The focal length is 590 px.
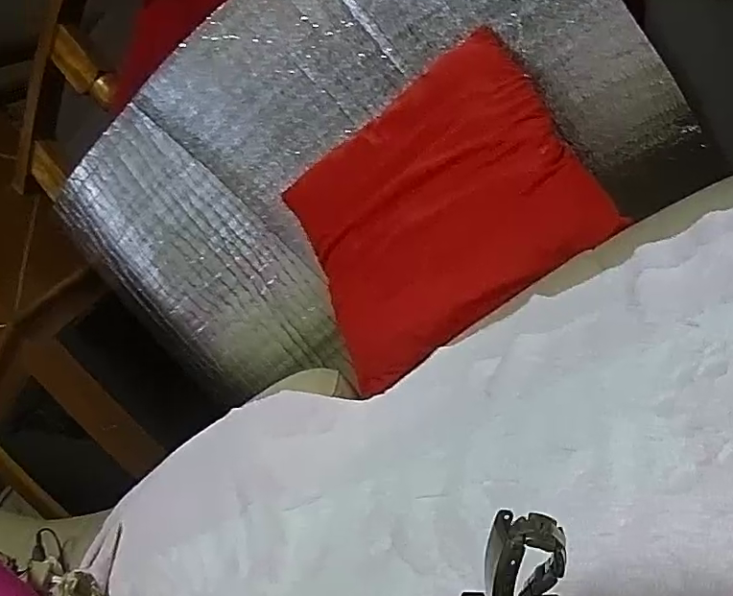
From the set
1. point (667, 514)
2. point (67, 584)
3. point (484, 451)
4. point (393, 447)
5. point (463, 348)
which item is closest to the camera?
point (667, 514)

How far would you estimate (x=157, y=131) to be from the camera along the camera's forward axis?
978 millimetres

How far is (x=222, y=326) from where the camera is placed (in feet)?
3.67

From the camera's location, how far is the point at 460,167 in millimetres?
760

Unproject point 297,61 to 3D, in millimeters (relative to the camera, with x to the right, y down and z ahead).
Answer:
(-123, -379, 890)

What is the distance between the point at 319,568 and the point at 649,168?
74.3 centimetres

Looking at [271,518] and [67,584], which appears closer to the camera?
[271,518]

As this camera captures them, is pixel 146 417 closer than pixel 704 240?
No

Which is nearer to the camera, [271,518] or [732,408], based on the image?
[732,408]

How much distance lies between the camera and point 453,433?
1.414 feet

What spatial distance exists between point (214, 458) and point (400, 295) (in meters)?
0.31

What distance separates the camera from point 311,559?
430mm

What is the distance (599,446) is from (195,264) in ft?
2.99

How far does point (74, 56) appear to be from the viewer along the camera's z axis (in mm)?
1013

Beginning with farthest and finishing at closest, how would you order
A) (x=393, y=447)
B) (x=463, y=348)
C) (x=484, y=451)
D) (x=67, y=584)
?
1. (x=67, y=584)
2. (x=463, y=348)
3. (x=393, y=447)
4. (x=484, y=451)

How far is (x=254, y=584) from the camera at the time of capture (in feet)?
1.54

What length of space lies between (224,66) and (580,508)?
2.904 feet

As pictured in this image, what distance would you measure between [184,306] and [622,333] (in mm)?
904

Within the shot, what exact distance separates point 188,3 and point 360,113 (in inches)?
14.35

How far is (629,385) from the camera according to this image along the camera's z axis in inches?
12.69

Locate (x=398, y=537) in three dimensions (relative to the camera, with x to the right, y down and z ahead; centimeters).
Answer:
(1.8, 15.6, 36.5)

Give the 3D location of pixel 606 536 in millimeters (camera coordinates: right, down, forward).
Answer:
(109, 107, 238)

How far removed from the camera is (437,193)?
30.31 inches
